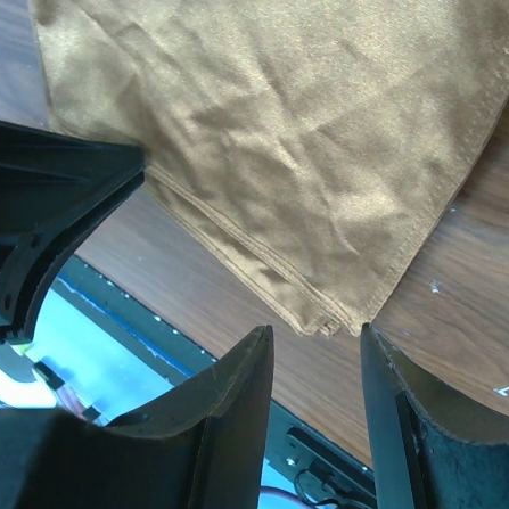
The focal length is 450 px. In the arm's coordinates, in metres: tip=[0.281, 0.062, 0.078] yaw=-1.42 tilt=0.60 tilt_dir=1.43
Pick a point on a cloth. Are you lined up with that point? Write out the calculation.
Cloth: at (312, 133)
Spot straight below the gripper: (405, 234)
Error right in the picture ~ -0.048 m
Error up in the picture ~ 0.033 m
Picture right, in the arm's axes = (cos(yaw), sin(yaw)) = (cos(-1.42), sin(-1.42)) = (0.150, -0.989)
Picture up, in the arm's axes = (-sin(yaw), cos(yaw)) = (0.989, 0.150)
Move = error right * picture right + error up * picture up = -0.048 * (0.150, -0.989) + 0.033 * (0.989, 0.150) = (0.025, 0.052) m
Target = tip + move = (0.281, 0.062) + (0.025, 0.052) = (0.306, 0.114) m
Length of the move = sqrt(0.025**2 + 0.052**2) = 0.058 m
Lined up (within 0.02 m)? 0.058 >= 0.02, so no
